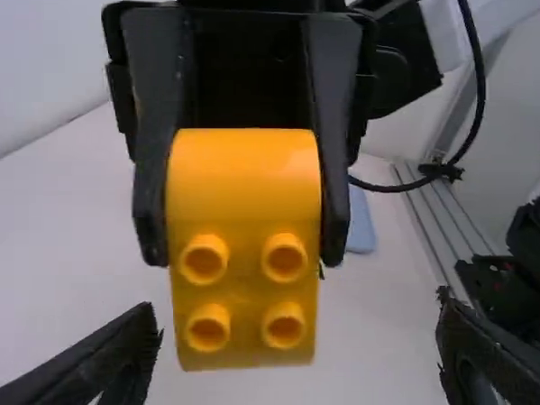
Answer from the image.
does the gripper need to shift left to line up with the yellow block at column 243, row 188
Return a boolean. True
